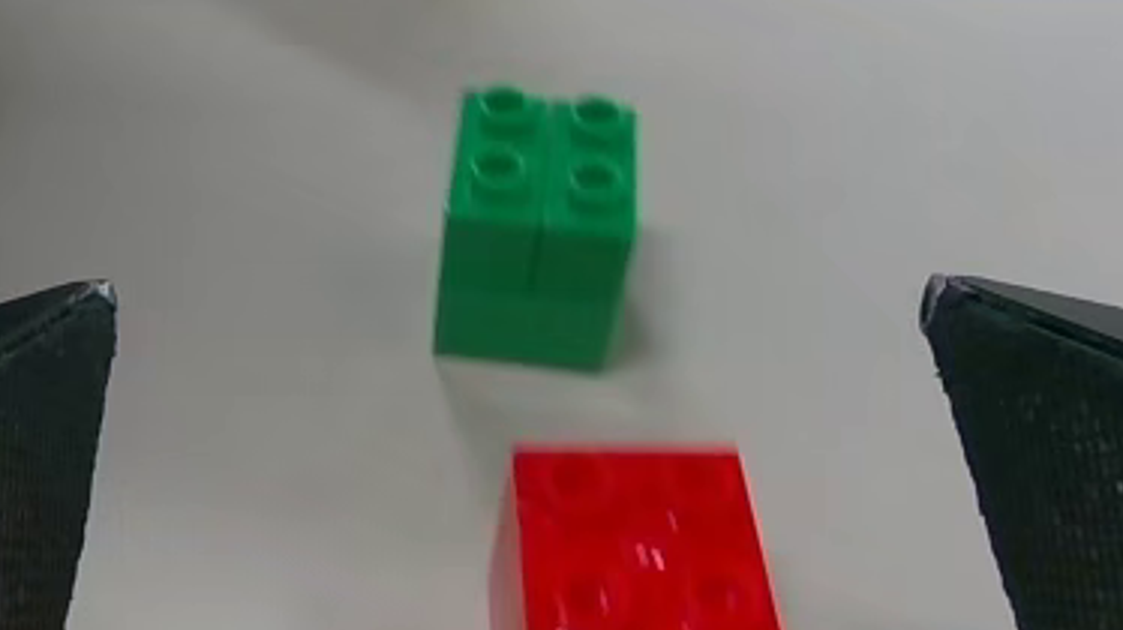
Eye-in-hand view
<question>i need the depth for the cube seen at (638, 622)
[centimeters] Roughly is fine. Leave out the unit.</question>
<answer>14</answer>
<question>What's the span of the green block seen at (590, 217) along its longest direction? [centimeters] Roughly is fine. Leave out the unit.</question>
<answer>3</answer>
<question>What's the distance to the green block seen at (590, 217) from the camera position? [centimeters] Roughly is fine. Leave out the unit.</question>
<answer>19</answer>
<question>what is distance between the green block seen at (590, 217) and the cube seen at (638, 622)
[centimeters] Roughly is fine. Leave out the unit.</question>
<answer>7</answer>
